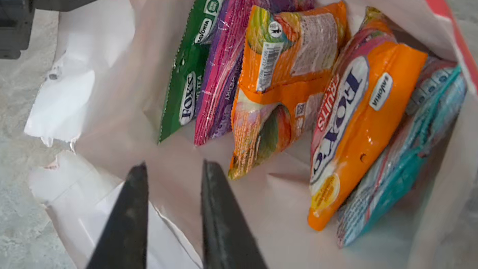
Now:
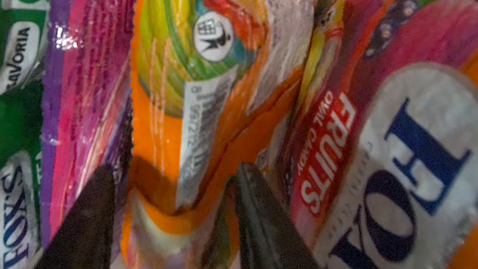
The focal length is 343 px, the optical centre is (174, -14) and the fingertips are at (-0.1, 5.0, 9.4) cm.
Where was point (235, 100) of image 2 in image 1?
[283, 59]
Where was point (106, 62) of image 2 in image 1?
[235, 35]
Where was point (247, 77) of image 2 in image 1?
[289, 51]
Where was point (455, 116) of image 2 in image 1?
[361, 70]
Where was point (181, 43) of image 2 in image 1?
[263, 29]
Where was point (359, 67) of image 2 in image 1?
[344, 61]
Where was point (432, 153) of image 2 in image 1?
[354, 84]
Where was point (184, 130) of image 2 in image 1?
[261, 60]
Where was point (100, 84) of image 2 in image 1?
[232, 43]
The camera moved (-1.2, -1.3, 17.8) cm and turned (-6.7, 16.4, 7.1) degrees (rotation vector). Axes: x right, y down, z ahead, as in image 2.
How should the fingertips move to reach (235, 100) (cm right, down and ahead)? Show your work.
Match in image 1: (283, 59)
Lens distortion: small, but non-square pixels can throw off triangulation
Estimated depth ≈ 10.0 cm
Right of the camera ≈ 1.8 cm
Down from the camera ≈ 3.1 cm
From the fingertips = (right, down, depth) - fingertips = (1.8, 3.1, 10.0) - (-0.1, 5.0, 9.4) = (1.9, -1.9, 0.6) cm
Would the fingertips close on that exact spot? maybe
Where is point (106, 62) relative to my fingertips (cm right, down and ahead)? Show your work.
Match in image 1: (235, 35)
Lens distortion: small, but non-square pixels can throw off triangulation
Estimated depth ≈ 9.3 cm
Right of the camera ≈ -1.8 cm
Down from the camera ≈ 1.9 cm
From the fingertips = (right, down, depth) - fingertips = (-1.8, 1.9, 9.3) - (-0.1, 5.0, 9.4) = (-1.7, -3.1, -0.1) cm
Would the fingertips close on that exact spot? no
